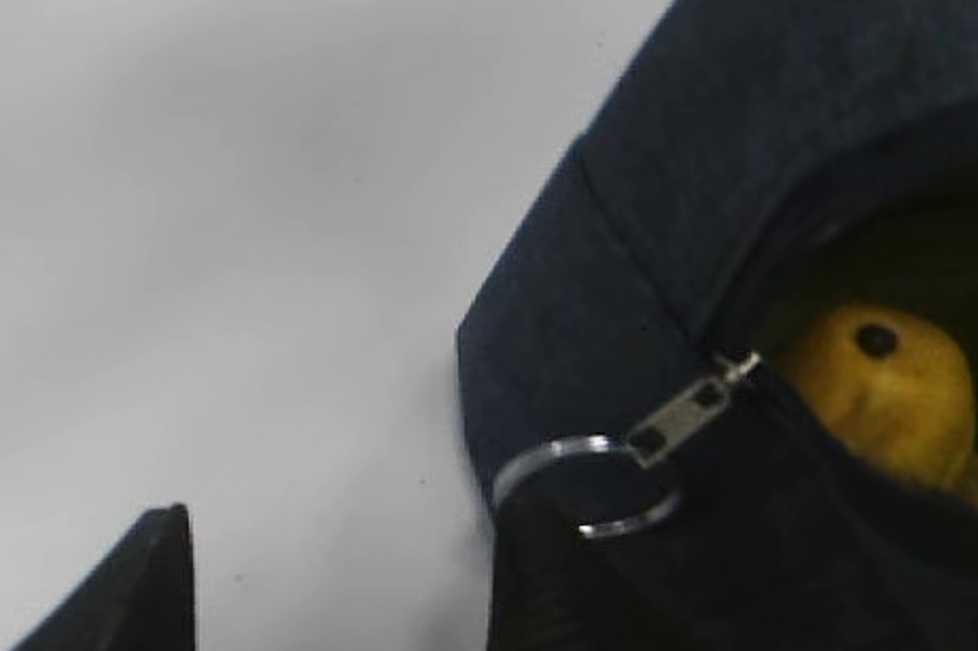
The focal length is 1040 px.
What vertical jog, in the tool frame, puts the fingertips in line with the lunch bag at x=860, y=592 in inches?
0.4 inches down
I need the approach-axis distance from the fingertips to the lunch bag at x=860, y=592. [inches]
0.3 inches
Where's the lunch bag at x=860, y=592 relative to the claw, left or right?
right
